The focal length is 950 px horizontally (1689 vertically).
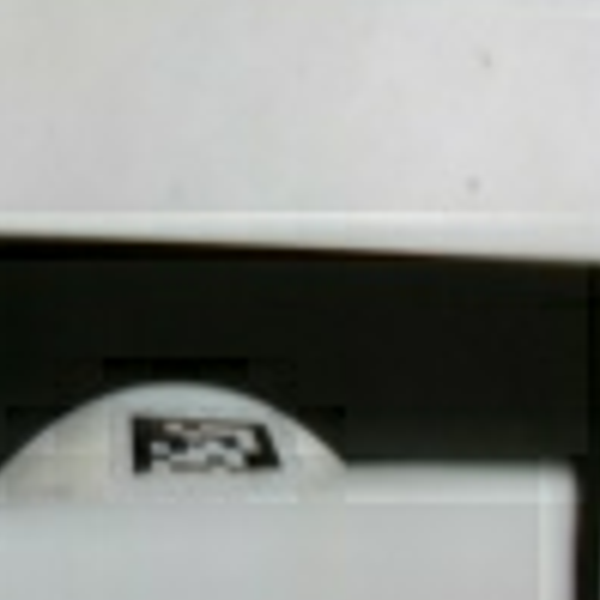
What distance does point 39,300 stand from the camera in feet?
0.46

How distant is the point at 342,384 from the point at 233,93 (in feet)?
0.14

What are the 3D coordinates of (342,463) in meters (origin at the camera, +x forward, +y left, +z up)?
(0.151, -0.006, -0.014)

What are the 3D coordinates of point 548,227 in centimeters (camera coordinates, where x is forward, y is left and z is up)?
(12.5, -3.0, 0.5)

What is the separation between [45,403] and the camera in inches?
5.53

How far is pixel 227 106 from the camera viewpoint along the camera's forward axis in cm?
11.5

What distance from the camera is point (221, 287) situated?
145 millimetres

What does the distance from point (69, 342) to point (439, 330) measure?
5.7 centimetres

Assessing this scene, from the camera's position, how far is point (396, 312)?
152 millimetres

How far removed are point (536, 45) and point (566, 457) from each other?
1.95 inches

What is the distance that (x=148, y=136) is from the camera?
0.369 ft

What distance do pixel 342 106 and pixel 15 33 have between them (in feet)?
0.13

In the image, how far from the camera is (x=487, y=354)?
6.11 inches

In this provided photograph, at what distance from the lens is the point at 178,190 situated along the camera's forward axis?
0.373 feet

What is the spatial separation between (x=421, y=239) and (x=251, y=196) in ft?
0.07

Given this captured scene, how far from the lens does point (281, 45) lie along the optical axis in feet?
0.38

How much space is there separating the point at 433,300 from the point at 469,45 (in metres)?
0.04

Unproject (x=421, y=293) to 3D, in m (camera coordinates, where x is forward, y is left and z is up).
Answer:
(0.152, -0.018, 0.001)
